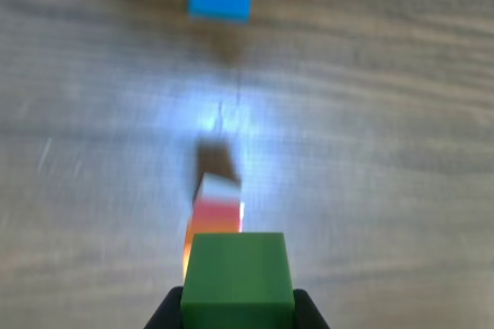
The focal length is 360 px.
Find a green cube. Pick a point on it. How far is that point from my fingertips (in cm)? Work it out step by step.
Where the fingertips would meet: pixel (244, 308), depth ≈ 9.9 cm
Green cube: pixel (238, 291), depth ≈ 8.4 cm
Ahead = object depth - fingertip depth = 8.4 - 9.9 = -1.5 cm
Right of the fingertips ≈ -0.1 cm
Down from the fingertips ≈ -0.9 cm
Total distance = √(ahead² + right² + down²) = √((-1.5)² + (-0.1)² + (-0.9)²) = 1.8 cm
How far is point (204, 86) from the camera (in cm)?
19.8
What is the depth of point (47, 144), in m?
0.207
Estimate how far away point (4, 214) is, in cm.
22.7
